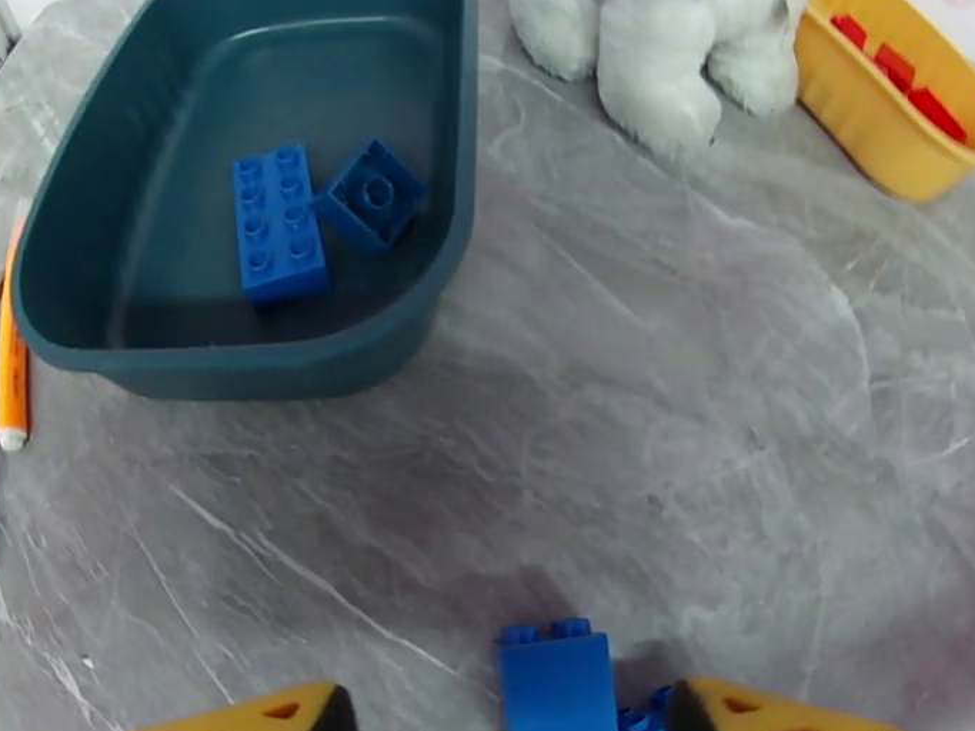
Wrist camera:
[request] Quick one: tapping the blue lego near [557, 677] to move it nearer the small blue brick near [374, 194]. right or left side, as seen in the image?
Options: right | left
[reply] right
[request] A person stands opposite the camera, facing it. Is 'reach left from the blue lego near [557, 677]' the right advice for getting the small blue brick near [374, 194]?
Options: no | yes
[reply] no
